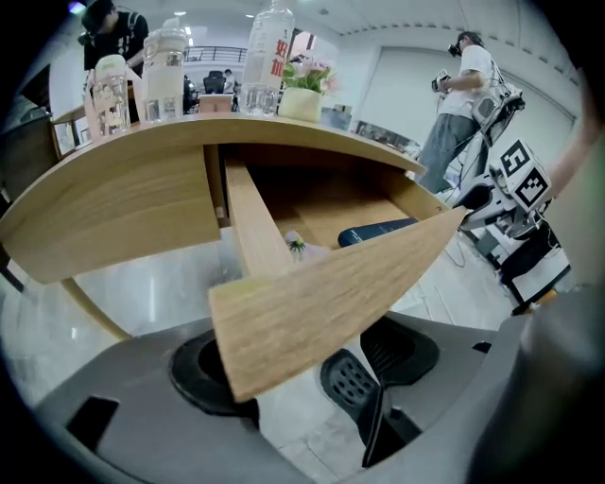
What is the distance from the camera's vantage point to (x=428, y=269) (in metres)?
0.710

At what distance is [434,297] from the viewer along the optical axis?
0.565m

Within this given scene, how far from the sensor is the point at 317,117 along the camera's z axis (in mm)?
289

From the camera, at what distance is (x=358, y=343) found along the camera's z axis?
38.5 cm

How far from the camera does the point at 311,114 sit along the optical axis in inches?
10.76

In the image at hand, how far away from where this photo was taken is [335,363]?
28.8 cm

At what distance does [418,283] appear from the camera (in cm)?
61.4

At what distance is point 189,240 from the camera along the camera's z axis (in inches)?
5.59
